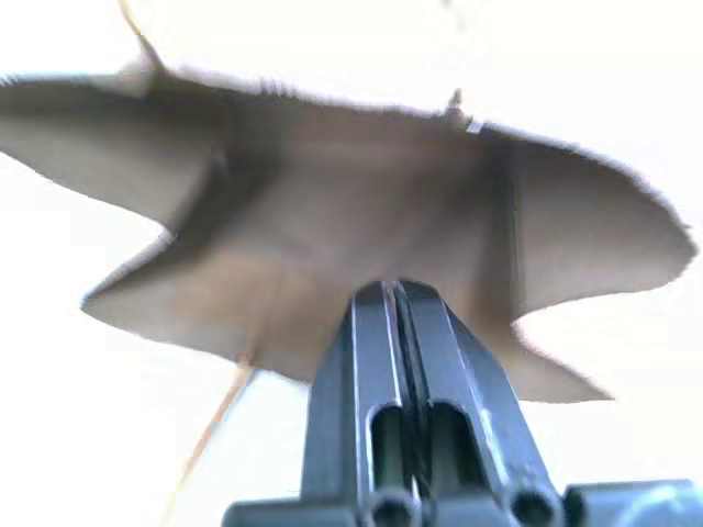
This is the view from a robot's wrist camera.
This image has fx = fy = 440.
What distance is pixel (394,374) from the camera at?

About 2.5 in

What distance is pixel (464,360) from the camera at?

About 2.6 in

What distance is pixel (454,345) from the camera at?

About 2.7 in

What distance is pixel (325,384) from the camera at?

About 2.6 in

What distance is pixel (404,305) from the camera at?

About 3.1 in

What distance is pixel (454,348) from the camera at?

About 2.7 in

